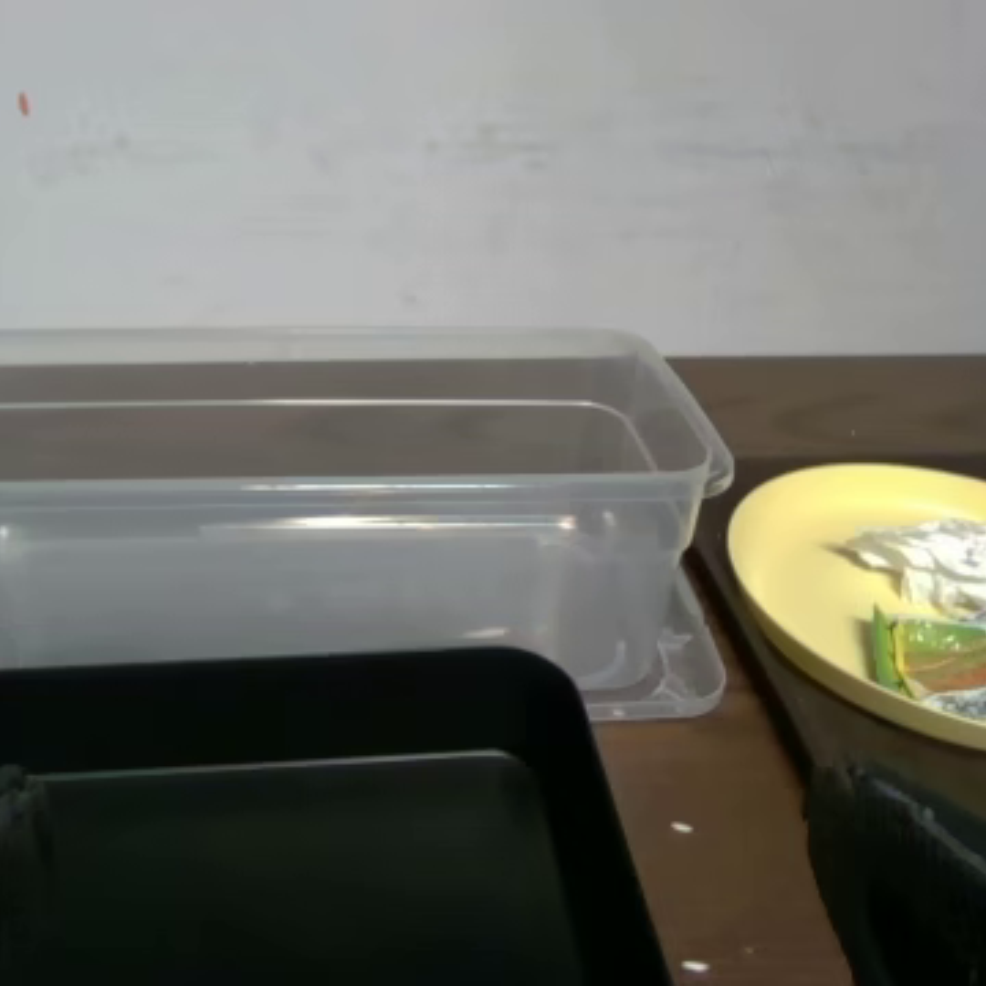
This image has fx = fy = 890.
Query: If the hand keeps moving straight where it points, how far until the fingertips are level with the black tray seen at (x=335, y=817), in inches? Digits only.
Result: 5.7
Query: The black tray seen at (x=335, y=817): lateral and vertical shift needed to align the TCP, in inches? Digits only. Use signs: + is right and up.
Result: (-1.1, -5.9)
